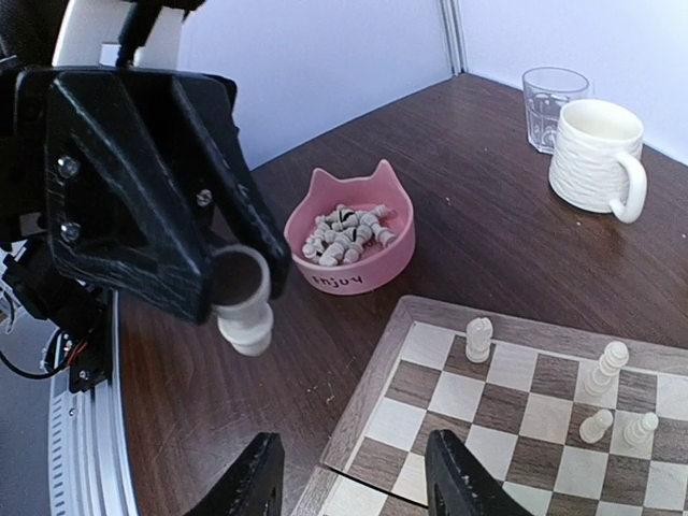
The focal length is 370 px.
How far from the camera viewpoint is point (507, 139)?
0.439 metres

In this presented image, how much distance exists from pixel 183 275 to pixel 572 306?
291 millimetres

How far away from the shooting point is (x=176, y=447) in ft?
0.852

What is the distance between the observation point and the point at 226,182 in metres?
0.088

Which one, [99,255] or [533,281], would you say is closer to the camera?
[99,255]

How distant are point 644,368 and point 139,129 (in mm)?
295

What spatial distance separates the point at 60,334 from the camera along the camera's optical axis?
1.330 feet

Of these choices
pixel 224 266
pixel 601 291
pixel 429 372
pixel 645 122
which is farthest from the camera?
pixel 645 122

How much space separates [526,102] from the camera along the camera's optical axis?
1.265 feet

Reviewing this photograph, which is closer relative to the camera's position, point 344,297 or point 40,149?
point 40,149

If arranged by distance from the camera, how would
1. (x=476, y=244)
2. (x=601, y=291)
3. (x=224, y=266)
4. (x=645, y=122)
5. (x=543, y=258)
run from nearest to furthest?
(x=224, y=266)
(x=601, y=291)
(x=543, y=258)
(x=476, y=244)
(x=645, y=122)

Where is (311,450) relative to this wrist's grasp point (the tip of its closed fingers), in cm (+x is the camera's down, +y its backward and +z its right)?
(8.8, -14.6, -2.9)

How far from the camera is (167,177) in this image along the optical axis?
0.073 m

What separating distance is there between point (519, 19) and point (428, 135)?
0.279m

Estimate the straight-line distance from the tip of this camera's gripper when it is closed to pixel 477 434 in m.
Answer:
0.140

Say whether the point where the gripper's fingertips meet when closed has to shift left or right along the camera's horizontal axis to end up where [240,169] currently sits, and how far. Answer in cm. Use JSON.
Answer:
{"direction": "left", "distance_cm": 3.0}

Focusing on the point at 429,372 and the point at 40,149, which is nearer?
the point at 40,149

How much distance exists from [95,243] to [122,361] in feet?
1.082

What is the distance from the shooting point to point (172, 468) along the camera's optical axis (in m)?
0.246

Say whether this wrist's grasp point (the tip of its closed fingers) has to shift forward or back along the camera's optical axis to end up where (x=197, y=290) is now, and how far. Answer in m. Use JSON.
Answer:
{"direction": "back", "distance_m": 0.025}

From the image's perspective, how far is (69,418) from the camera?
29.8cm

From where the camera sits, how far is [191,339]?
34.3cm

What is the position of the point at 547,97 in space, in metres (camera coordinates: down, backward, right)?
(-0.179, -0.346, 0.225)

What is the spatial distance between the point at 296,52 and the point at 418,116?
8.91 inches

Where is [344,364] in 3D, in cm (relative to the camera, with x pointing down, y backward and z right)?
(8.8, -28.3, -0.4)

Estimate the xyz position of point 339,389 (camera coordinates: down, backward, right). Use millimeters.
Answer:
(104, -269, -8)

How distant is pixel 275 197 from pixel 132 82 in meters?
0.385
